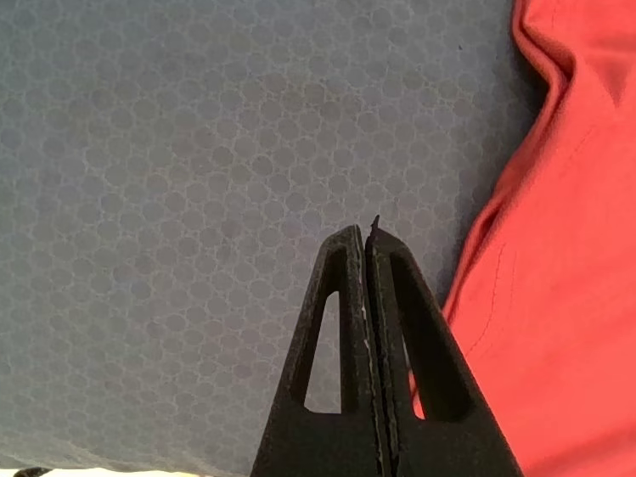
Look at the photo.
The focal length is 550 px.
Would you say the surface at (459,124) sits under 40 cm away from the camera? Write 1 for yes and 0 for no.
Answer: 1
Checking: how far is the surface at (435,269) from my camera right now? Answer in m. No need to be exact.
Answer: 0.20 m.
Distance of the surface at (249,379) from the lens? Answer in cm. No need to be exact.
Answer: 21 cm.
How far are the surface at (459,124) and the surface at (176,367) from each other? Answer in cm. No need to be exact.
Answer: 13 cm.
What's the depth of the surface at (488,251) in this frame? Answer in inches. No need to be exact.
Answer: 8 in.
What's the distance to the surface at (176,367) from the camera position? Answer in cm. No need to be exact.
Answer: 20 cm.
